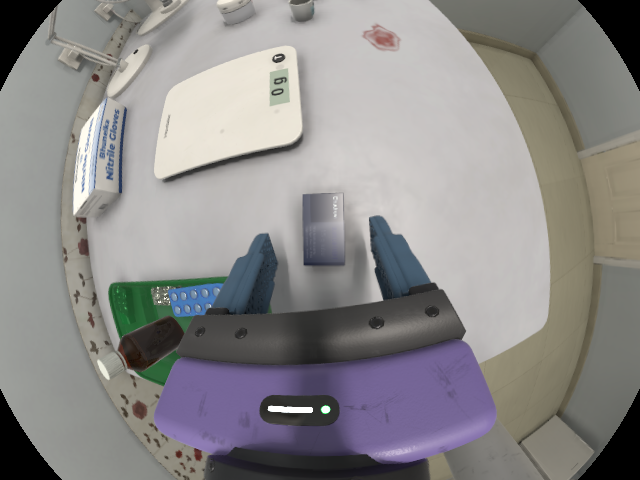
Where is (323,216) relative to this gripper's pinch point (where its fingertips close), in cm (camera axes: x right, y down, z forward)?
(0.3, -2.3, 4.8)

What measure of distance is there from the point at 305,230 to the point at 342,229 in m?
0.035

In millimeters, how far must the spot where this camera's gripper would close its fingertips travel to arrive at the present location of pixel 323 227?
50

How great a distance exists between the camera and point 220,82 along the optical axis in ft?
0.699

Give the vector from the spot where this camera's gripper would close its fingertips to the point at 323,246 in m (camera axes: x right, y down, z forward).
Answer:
(0.003, 0.005, 0.049)

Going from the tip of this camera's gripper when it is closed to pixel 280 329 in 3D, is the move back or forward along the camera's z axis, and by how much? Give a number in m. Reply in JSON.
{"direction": "back", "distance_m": 0.092}

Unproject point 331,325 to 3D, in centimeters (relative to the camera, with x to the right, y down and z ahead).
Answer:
(0.3, 2.6, 6.0)

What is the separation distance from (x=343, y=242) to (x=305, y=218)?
0.043 m

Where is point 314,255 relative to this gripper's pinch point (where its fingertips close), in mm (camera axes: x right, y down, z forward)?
(-6, 14, 50)

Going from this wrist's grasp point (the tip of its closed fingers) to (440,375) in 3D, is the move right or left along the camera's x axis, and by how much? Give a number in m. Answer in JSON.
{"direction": "right", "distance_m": 0.028}

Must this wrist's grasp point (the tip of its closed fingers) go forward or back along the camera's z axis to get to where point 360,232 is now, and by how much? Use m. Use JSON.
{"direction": "forward", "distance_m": 0.065}

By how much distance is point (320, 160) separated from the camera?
22.1cm

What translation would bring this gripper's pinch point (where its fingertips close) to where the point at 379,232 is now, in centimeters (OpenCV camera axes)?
(3.5, -0.5, -3.1)

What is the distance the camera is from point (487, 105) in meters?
0.196

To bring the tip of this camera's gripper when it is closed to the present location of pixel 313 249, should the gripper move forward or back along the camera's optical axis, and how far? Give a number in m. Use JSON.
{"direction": "forward", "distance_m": 0.050}

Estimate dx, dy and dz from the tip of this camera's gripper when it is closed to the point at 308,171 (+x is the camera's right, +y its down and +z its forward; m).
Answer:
(-0.013, -0.075, 0.069)

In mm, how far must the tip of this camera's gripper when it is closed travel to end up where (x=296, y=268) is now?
82

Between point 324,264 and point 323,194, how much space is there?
2.65 inches

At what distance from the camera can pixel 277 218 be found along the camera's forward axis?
8.92 inches

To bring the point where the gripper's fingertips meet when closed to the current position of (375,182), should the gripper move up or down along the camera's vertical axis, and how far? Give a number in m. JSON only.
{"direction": "up", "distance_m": 0.062}
